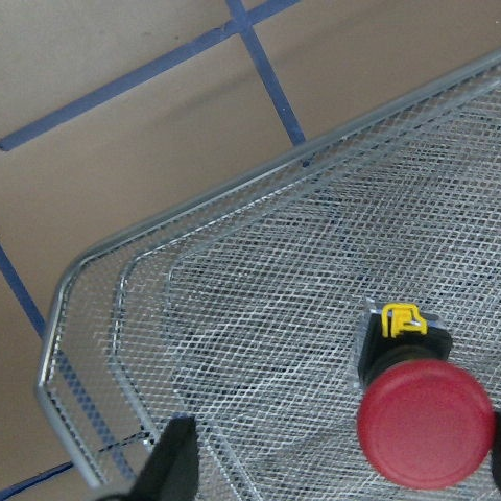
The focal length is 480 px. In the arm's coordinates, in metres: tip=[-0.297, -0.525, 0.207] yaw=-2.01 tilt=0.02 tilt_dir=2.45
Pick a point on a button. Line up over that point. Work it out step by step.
Button: pixel (424, 423)
Spot straight below the gripper: (323, 298)
Gap right in the picture ~ 0.023 m
Gap up in the picture ~ 0.011 m (as if seen from straight overhead; perspective puts the point's pixel below the landing spot)
Picture right, in the arm's axes = (cos(yaw), sin(yaw)) = (cos(-2.01), sin(-2.01)) = (-0.425, -0.905)
Picture up, in the arm's axes = (-sin(yaw), cos(yaw)) = (0.905, -0.425)
Move = gap right * picture right + gap up * picture up = 0.023 * (-0.425, -0.905) + 0.011 * (0.905, -0.425) = (0.000, -0.025) m
New position = tip + move = (-0.297, -0.525) + (0.000, -0.025) = (-0.297, -0.550) m
Length of the move = sqrt(0.000**2 + (-0.025)**2) = 0.025 m
Lined up before the move (within 0.02 m)? 0.025 >= 0.02, so no
